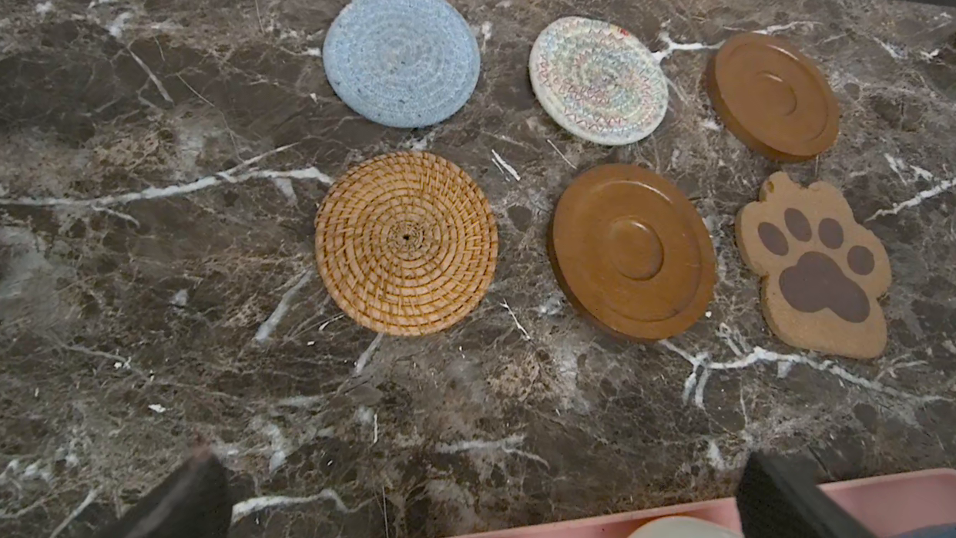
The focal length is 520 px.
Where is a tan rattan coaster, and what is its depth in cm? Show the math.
Position in the image: (407, 229)
Opposite edges: (316, 243), (498, 243)
Apparent size = 498 - 316 = 182 px
True size ≈ 10.5 cm
Depth = focal length · true size / apparent size = 520 · 10.5 / 182 = 30.0 cm
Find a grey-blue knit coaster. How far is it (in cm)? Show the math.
Position in the image: (402, 62)
Opposite edges: (326, 72), (476, 45)
Apparent size = √((476 - 326)² + (72 - 45)²) = 152 px
True size ≈ 10.4 cm
Depth = focal length · true size / apparent size = 520 · 10.4 / 152 = 35.6 cm
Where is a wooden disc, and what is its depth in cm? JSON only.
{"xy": [628, 233], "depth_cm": 33.6}
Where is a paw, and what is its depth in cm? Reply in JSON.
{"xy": [818, 258], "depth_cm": 36.0}
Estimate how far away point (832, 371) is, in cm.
33.5
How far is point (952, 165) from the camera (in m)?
0.437
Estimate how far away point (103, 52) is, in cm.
31.5
